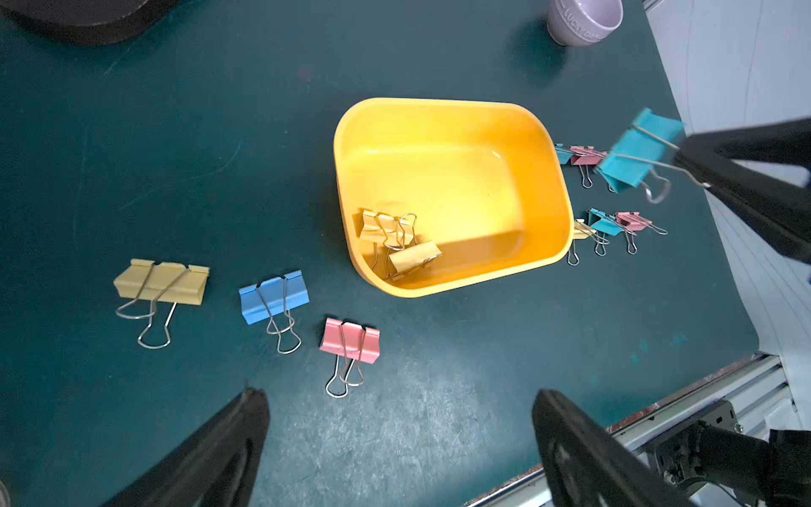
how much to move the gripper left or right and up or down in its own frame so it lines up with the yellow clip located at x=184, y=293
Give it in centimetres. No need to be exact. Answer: The alignment correction needed for the yellow clip located at x=184, y=293 in the gripper's frame is 16 cm left and 4 cm down.
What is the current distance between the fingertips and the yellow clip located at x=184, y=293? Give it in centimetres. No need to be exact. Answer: Measured from the fingertips, the yellow clip located at x=184, y=293 is 20 cm away.
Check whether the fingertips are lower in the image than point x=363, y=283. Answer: Yes.
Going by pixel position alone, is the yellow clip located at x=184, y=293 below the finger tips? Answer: No.
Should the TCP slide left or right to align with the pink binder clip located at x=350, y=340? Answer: The side of the gripper that the pink binder clip located at x=350, y=340 is on is the left.
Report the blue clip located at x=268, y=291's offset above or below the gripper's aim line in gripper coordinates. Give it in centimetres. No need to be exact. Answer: The up/down offset of the blue clip located at x=268, y=291 from the tool axis, in gripper coordinates, is 5 cm down.
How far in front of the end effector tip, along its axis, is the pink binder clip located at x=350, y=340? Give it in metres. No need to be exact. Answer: Depth-wise, along the approach, the pink binder clip located at x=350, y=340 lies in front of the fingers by 0.13 m.
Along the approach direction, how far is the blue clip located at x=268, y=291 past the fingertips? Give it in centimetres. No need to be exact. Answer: Counting only the direction the gripper points, the blue clip located at x=268, y=291 is ahead of the jaw tips by 13 cm.
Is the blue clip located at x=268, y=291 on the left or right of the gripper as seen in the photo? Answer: Compared with the jaws, the blue clip located at x=268, y=291 is off to the left.
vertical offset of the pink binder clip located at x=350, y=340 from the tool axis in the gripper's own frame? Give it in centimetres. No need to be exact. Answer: In the tool frame, the vertical correction needed to align with the pink binder clip located at x=350, y=340 is 9 cm down.
